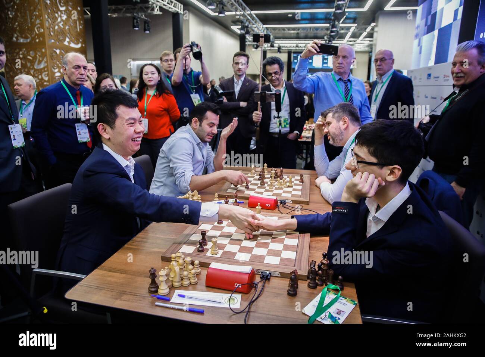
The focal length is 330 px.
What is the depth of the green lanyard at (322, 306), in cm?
116.5
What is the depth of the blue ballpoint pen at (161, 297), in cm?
122.5
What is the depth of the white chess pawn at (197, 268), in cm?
139.4
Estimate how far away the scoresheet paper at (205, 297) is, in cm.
122.1
